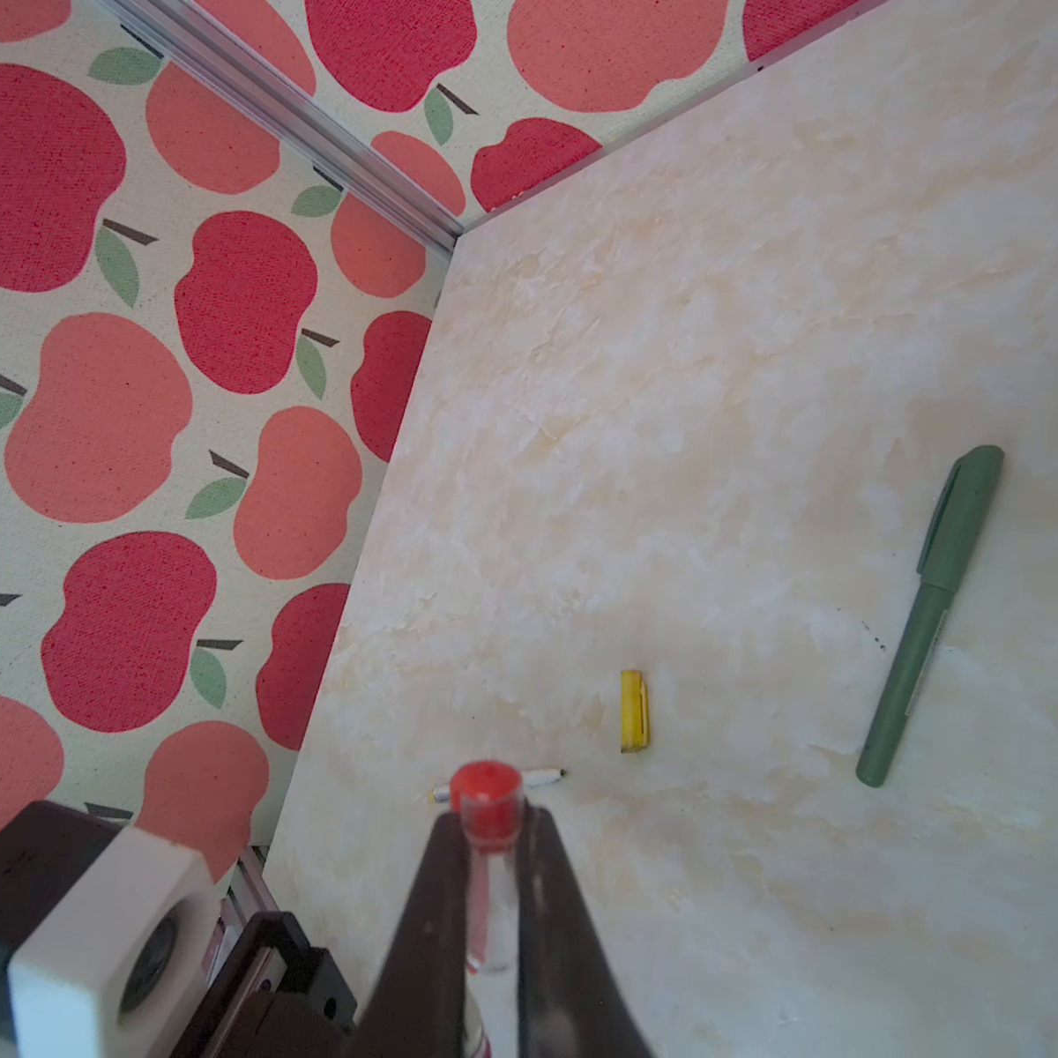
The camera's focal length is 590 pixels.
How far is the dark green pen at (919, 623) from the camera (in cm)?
22.9
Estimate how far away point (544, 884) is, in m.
0.078
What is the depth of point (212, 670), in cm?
63.6
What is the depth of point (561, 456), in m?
0.458
